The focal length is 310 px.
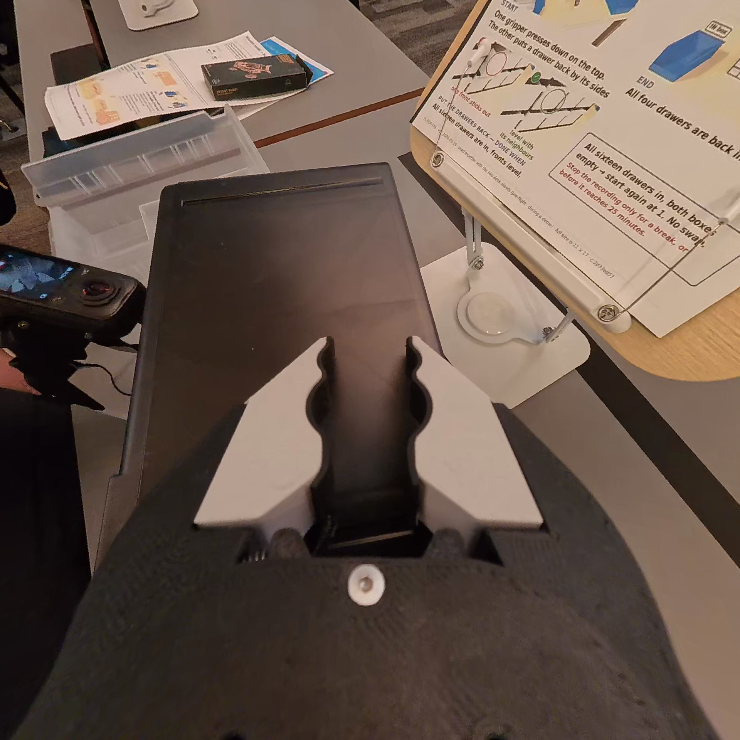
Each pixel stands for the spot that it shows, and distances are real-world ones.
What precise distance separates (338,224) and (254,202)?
0.199 feet

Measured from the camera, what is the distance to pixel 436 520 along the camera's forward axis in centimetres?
7.1

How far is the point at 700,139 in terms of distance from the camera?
0.623 feet

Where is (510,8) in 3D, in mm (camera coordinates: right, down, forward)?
(111, -286, 246)

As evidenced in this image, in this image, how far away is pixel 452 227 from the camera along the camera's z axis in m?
0.48

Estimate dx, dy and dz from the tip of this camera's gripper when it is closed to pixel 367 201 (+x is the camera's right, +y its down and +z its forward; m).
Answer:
(-0.002, -0.096, 0.052)

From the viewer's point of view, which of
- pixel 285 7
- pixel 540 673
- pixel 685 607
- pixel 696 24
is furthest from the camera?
pixel 285 7

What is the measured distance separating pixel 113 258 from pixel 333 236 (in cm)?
30.4

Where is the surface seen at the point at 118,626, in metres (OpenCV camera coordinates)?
(-0.039, 0.039, 0.048)

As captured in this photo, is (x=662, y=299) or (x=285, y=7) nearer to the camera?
(x=662, y=299)

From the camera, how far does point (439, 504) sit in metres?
0.07

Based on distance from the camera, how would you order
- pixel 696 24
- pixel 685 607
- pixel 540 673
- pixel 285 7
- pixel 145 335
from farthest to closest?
pixel 285 7 > pixel 685 607 > pixel 696 24 > pixel 145 335 > pixel 540 673

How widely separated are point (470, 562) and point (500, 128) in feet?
1.06

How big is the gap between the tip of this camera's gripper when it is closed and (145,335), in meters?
0.12

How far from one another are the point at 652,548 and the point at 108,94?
3.388 ft

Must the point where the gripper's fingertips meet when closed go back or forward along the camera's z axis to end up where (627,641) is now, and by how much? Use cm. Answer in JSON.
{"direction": "back", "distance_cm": 10.6}

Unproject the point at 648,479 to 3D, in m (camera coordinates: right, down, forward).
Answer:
(0.298, 0.117, 0.332)

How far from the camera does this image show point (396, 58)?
66.6 cm

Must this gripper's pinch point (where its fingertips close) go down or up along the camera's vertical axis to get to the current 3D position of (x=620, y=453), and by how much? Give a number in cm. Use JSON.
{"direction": "down", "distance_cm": 10.8}

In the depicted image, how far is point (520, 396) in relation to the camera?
0.37m

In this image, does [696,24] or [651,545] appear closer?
[696,24]

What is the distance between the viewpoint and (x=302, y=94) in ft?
2.04

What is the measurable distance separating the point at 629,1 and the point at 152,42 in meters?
0.98

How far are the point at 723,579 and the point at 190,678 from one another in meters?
0.47

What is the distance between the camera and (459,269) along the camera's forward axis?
443 millimetres

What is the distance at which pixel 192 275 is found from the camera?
0.595ft
